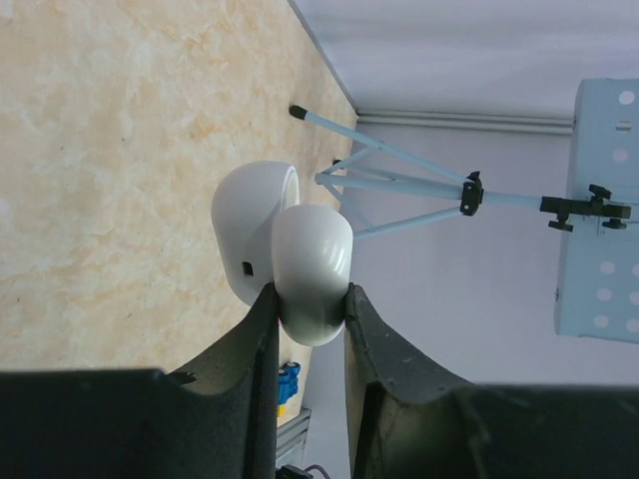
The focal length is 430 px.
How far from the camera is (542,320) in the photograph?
88.4 centimetres

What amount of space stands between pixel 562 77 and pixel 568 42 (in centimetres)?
11.7

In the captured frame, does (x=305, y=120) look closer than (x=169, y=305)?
No

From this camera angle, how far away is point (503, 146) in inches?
38.22

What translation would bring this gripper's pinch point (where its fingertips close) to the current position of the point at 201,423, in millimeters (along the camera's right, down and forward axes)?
(-11, 0, -103)

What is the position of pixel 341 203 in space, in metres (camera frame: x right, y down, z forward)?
(0.053, -0.086, 1.028)

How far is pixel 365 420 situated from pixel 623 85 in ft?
2.489

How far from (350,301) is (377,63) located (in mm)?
812

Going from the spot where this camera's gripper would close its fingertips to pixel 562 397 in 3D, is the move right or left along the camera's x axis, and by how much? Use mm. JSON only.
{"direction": "right", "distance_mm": 21}

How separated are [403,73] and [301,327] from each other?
832 mm

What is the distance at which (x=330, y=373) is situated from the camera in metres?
1.020

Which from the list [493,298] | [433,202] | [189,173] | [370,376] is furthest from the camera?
[433,202]

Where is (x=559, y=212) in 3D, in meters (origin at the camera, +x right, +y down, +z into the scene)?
(0.362, -0.041, 0.651)

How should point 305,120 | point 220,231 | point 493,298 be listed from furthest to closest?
1. point 493,298
2. point 305,120
3. point 220,231

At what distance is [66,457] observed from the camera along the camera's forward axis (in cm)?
2.9

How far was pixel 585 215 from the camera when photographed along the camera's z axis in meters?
0.667

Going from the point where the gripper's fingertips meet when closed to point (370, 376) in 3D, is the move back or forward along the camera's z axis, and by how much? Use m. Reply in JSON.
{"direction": "back", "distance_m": 0.069}

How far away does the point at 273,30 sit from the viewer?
0.618m

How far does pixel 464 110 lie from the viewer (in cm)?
97.8

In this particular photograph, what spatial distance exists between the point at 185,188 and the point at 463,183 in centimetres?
43.0

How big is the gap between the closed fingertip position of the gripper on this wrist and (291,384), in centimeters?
70.2

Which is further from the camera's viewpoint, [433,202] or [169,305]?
[433,202]

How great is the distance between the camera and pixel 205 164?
51.9 cm

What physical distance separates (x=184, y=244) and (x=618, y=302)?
0.645 m

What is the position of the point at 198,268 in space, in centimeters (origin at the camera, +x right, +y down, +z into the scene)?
(-15.2, 3.7, 53.9)

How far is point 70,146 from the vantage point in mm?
350
